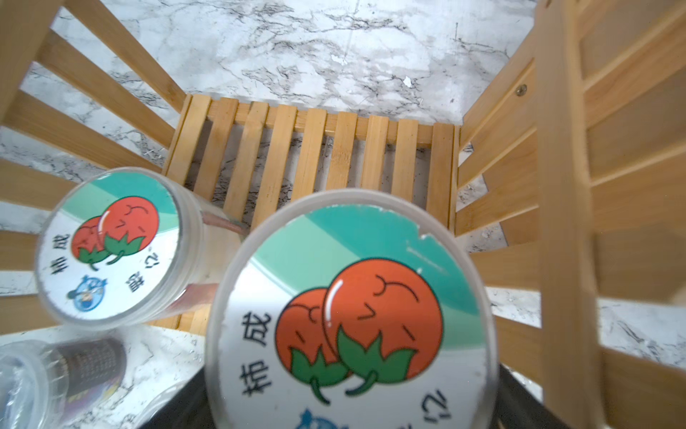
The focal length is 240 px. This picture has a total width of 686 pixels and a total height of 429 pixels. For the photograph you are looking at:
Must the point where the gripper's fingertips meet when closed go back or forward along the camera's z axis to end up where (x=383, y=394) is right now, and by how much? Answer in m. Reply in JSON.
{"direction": "back", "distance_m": 0.031}

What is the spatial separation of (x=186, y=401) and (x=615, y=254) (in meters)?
0.136

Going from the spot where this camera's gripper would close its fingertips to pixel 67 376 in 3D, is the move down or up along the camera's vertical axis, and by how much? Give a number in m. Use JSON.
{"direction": "down", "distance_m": 0.060}

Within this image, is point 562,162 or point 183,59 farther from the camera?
point 183,59

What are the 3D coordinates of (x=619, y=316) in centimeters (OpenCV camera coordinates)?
(24.4, 8.6, 21.2)

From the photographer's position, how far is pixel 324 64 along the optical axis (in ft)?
0.917

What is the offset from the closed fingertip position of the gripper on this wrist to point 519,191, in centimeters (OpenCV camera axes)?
(9.7, -6.2, 3.9)

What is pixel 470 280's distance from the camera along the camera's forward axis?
69mm

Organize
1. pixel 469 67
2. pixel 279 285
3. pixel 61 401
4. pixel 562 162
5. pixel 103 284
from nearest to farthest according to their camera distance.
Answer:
pixel 279 285
pixel 562 162
pixel 103 284
pixel 61 401
pixel 469 67

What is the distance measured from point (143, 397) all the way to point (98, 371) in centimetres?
4.1

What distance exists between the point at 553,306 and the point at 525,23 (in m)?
0.335

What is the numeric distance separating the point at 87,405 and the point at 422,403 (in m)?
0.271

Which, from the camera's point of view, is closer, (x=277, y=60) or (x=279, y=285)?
(x=279, y=285)

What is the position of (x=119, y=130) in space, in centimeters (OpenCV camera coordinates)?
(-25.1, -8.6, 26.7)

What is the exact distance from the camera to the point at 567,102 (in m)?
0.100

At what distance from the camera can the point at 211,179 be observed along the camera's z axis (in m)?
0.233

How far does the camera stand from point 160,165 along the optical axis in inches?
10.09

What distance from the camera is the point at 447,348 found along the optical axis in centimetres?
6.5

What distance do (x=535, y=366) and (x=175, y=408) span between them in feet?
0.441

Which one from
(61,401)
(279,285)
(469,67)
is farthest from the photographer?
(469,67)

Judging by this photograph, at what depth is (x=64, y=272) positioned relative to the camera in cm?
12.6

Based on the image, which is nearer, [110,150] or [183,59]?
[110,150]

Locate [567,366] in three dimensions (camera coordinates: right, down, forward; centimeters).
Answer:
(8.0, 5.1, 8.6)

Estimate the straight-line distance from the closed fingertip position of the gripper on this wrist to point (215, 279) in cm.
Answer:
11.4

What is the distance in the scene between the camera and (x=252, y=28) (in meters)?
0.294

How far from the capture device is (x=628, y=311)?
0.213 m

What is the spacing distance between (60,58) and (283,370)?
8.72 inches
